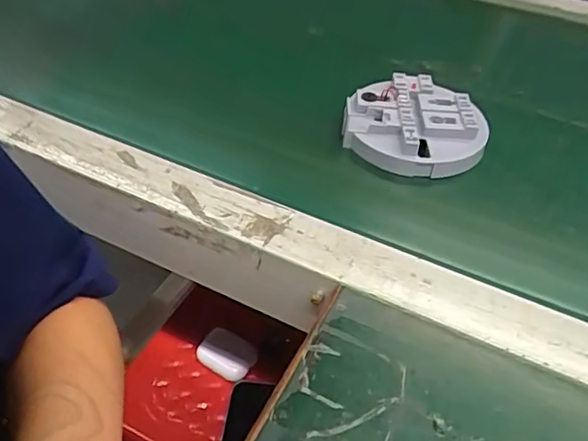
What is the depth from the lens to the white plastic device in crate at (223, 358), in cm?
58.3
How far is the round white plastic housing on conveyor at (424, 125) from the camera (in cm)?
40.8
